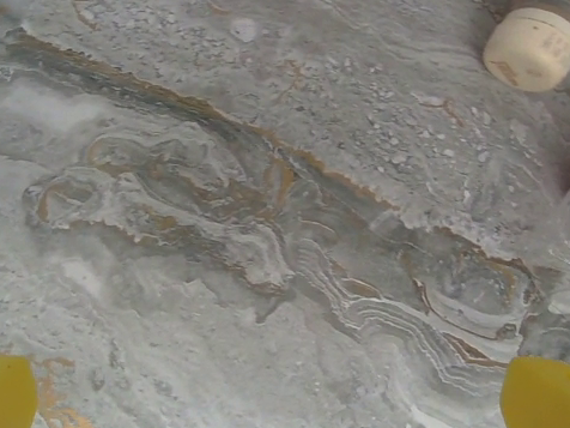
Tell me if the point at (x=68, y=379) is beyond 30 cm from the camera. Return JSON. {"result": false}
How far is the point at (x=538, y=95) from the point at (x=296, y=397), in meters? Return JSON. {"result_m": 0.166}
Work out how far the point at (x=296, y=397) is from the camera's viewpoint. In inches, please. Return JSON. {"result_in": 7.1}
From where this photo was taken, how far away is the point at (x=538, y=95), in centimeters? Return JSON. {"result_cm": 21.1}
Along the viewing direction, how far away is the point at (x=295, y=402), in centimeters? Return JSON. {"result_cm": 18.1}
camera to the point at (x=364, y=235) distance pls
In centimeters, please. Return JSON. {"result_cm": 19.1}
